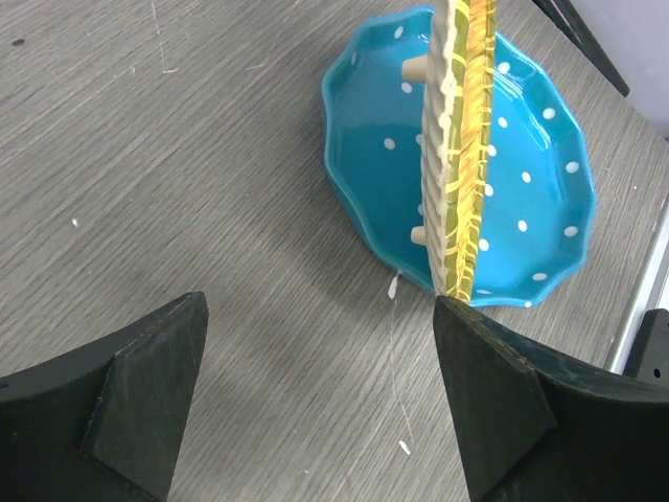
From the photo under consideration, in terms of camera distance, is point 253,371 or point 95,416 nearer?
point 95,416

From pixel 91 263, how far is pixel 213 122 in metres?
0.095

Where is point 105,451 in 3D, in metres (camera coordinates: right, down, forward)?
(-0.042, 0.037, 0.081)

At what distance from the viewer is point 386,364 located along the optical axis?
0.794ft

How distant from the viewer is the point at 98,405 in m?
0.079

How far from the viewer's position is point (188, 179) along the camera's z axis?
8.97 inches

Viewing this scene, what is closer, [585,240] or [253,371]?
[253,371]

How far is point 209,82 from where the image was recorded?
246 mm

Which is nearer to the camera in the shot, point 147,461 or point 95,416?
point 95,416

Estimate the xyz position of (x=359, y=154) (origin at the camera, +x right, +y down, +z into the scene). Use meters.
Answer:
(0.014, -0.056, 0.261)

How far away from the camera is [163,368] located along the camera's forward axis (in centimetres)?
11.1

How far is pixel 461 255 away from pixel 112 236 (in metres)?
0.157

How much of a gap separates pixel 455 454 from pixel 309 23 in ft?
0.880

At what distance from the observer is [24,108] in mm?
207

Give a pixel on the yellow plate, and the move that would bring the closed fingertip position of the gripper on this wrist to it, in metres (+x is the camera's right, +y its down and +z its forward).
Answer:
[454, 157], offset (0.038, -0.044, -0.026)

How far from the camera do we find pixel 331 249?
0.813 ft

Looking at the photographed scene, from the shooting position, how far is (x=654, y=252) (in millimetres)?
350

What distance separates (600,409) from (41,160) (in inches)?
9.10
